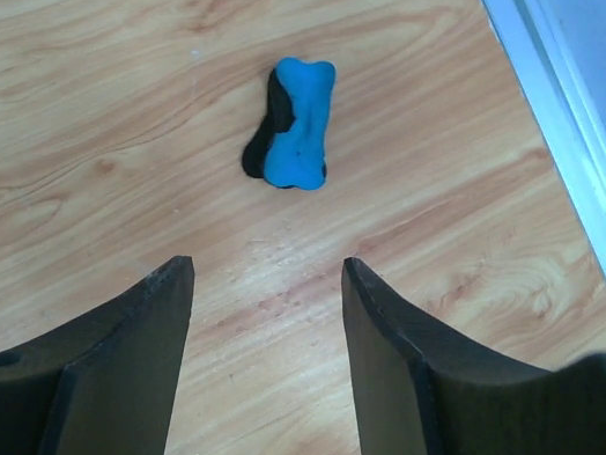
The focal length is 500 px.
[request] Can you tell how much farther the camera is from the pale metal rail @ [564, 151] than from the black underside @ [258, 153]? A rough figure will do.
[reply] 7 cm
[request] Is it the case that the point at [236, 416] is closer to the camera than the point at [578, 298]?
[reply] yes
[request] What's the distance from my viewpoint to the point at [352, 6]? A rough figure will do.
[reply] 30 cm
[request] What's the z-distance of the point at [438, 452] from the camera? A rough figure will do.
[reply] 7 cm
[request] What's the z-distance of the point at [414, 153] from the camera? A rough figure will do.
[reply] 32 cm
[request] Length of the straight line joining the black underside @ [258, 153] and the pale metal rail @ [564, 151]? A rough figure will do.
[reply] 22 cm
[request] How far from the camera would you say the point at [261, 344] is? A rough figure will do.
[reply] 30 cm
[request] What distance separates the point at [52, 138] from the camera? A rough figure will do.
[reply] 27 cm
